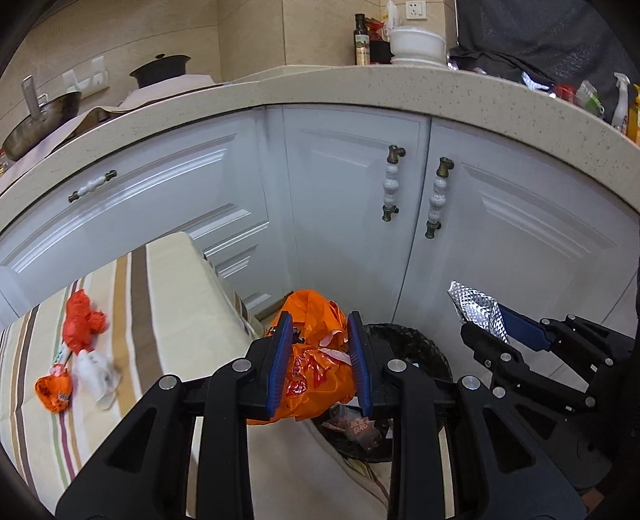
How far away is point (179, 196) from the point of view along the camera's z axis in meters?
0.461

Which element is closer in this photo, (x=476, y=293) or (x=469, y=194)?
(x=476, y=293)

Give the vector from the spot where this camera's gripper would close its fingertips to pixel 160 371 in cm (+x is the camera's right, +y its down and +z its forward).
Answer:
(-14.2, 6.5, 3.8)

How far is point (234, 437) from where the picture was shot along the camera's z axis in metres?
0.043

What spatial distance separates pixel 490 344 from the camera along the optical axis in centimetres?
11.8

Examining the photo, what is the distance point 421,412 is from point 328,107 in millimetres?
437

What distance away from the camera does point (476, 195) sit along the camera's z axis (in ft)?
0.856

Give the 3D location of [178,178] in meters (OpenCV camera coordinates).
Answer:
(-0.302, -0.170, 0.440)

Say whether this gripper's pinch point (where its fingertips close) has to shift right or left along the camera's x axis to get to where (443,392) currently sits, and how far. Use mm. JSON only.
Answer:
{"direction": "right", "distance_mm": 40}

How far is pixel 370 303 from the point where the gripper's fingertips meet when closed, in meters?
0.436

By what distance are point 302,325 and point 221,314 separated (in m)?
0.134

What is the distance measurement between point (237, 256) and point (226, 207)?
147mm

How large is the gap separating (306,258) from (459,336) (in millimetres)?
448

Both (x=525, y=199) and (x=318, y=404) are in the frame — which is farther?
(x=525, y=199)

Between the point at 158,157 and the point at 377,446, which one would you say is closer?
the point at 377,446

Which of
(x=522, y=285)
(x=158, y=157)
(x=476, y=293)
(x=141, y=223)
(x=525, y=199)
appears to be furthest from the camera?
(x=141, y=223)

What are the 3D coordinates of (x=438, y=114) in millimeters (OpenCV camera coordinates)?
(133, -163, 223)

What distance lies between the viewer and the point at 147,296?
240 millimetres

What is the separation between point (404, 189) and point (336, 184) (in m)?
0.153

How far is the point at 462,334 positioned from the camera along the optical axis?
0.472 feet

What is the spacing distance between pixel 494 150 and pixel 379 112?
0.557 feet

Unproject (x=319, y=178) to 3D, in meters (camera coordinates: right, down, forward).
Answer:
(-0.003, -0.162, 0.481)

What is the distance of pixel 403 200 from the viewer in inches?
13.81

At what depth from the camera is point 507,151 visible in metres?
0.200

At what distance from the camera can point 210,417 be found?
0.048 m

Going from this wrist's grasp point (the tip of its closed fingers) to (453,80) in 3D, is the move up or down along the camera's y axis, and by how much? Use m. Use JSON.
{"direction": "up", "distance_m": 0.224}

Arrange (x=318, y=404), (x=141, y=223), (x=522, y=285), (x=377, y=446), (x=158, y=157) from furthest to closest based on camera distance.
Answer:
(x=141, y=223) → (x=158, y=157) → (x=377, y=446) → (x=522, y=285) → (x=318, y=404)
